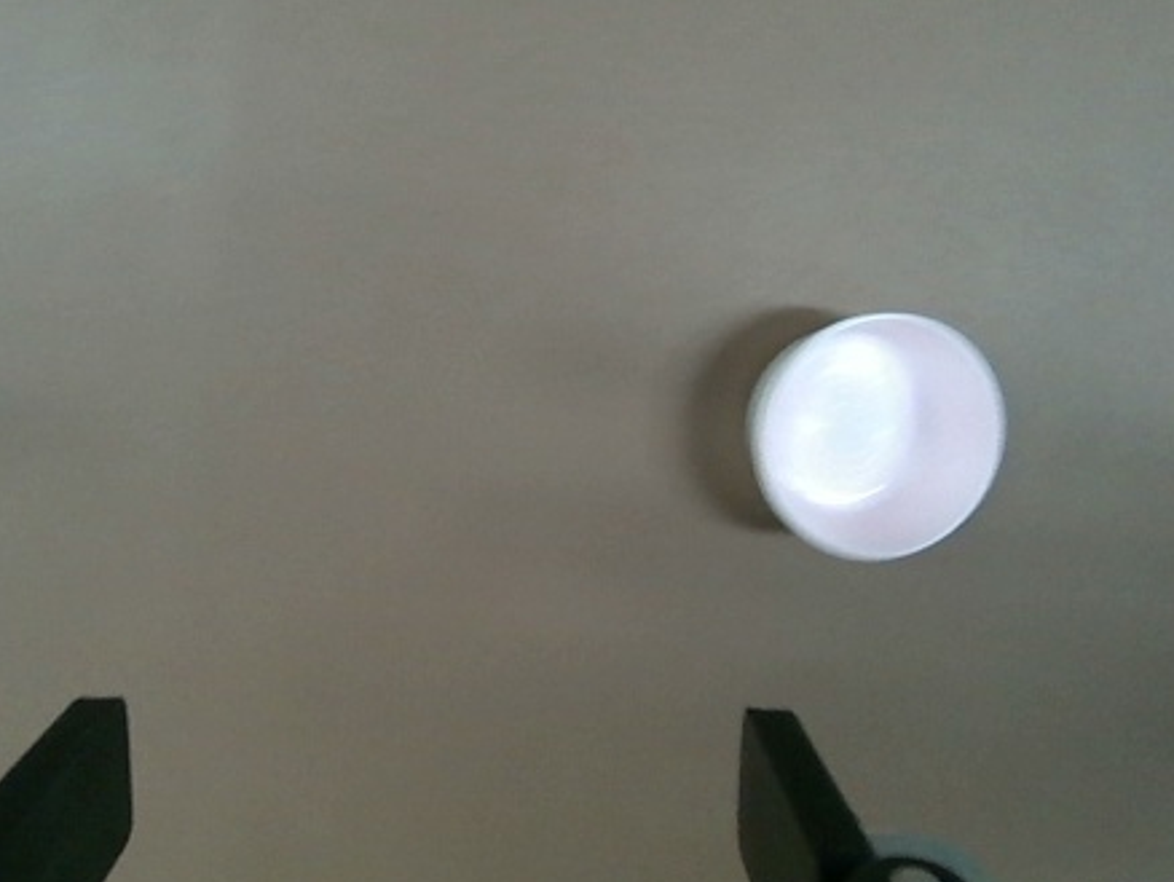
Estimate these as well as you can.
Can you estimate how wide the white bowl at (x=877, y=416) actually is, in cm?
Something like 12.4 centimeters.
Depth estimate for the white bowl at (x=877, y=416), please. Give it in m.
0.525 meters or so.
